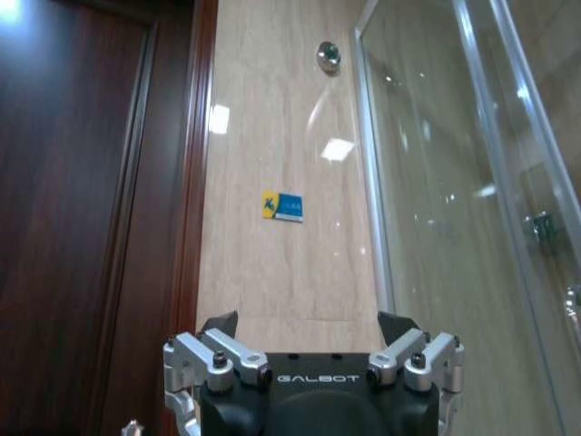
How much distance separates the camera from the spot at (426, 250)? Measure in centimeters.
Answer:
~72.2 centimetres
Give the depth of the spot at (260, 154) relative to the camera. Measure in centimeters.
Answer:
~84.3 centimetres
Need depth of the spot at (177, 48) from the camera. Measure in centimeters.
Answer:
~96.1 centimetres
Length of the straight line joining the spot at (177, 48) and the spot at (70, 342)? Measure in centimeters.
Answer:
~71.3 centimetres
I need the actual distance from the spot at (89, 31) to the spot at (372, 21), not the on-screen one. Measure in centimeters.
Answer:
~91.8 centimetres
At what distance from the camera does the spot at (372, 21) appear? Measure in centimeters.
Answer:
~104.0 centimetres
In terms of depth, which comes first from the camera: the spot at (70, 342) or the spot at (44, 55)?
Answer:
the spot at (70, 342)
